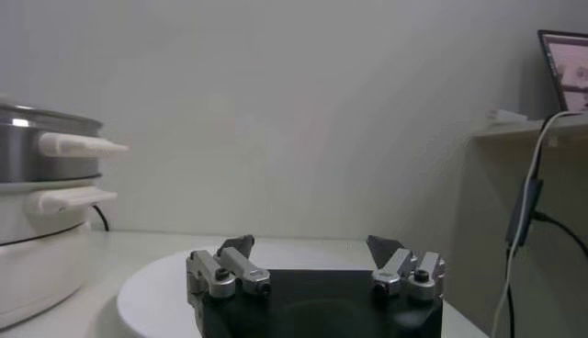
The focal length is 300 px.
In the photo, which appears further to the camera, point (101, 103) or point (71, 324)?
point (101, 103)

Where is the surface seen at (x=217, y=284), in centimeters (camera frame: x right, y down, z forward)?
(-3.7, 5.3, 13.9)

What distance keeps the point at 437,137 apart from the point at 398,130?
0.108 meters

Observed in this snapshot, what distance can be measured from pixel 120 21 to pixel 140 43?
59mm

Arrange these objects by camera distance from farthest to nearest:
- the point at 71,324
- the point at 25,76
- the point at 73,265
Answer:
the point at 25,76 → the point at 73,265 → the point at 71,324

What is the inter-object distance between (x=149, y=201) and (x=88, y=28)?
1.291 ft

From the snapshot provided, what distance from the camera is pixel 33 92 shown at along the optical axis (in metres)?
0.646

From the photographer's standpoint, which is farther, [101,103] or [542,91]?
[542,91]

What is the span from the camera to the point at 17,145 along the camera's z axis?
284 mm

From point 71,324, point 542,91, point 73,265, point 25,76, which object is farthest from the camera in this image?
point 542,91

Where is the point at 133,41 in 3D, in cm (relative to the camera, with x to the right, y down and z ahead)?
(-35.8, -28.1, 65.3)

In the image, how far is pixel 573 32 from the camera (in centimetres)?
74.3

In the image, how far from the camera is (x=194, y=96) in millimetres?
677

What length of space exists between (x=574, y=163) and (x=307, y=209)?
0.706 metres

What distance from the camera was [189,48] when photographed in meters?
0.667

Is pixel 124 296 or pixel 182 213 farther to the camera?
pixel 182 213

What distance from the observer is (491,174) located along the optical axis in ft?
2.585

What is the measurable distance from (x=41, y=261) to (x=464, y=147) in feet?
2.790

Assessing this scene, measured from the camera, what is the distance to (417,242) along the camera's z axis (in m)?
0.774

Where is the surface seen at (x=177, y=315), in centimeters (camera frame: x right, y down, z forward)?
(-13.4, 16.3, 33.5)

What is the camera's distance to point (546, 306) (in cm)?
82.4

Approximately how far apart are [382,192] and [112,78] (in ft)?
2.219

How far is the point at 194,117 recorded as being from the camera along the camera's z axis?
681mm
